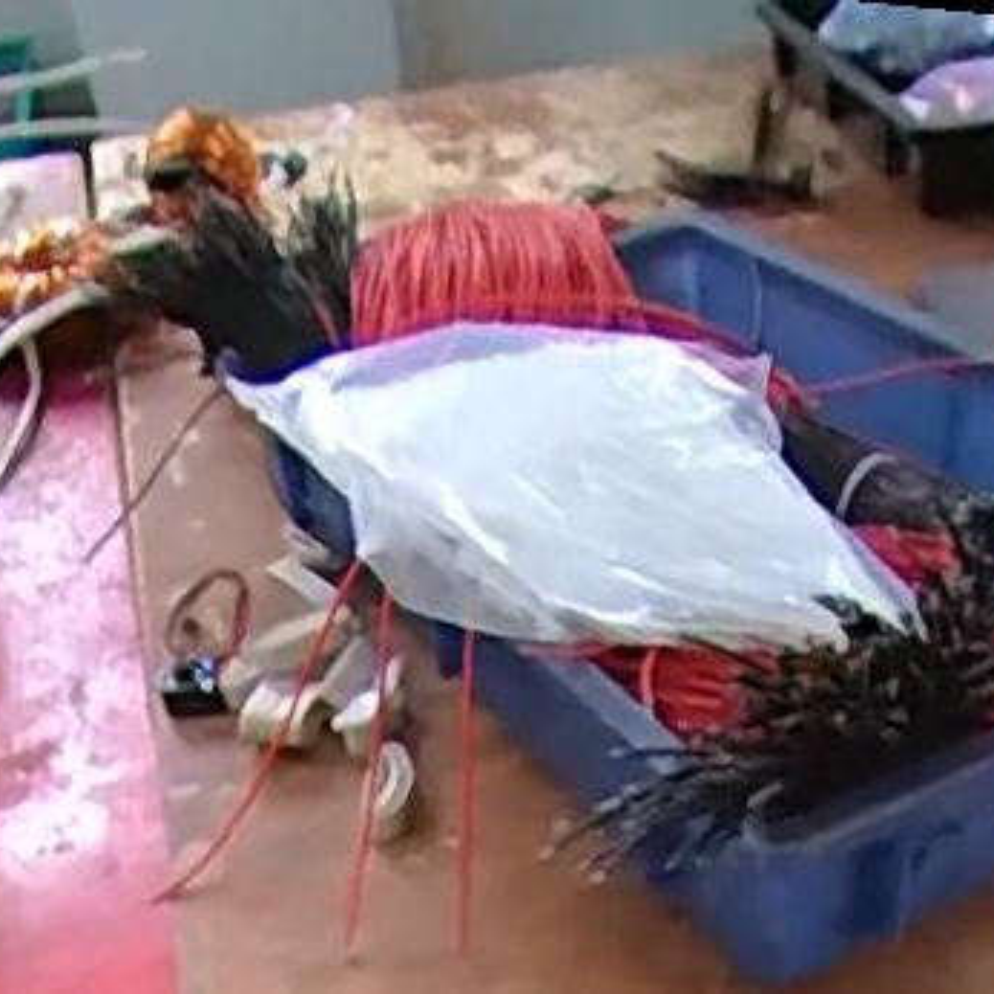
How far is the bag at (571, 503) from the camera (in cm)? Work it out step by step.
Endpoints: (229, 377), (909, 611)
Real size ≈ 28.5 cm
Size in the image = sqrt((909 - 229)^2 + (611 - 377)^2) = 719 px
Focal length ≈ 1720 px
Depth = focal length * real size / size in the image = 1720 * 28.5 / 719 = 68.2 cm
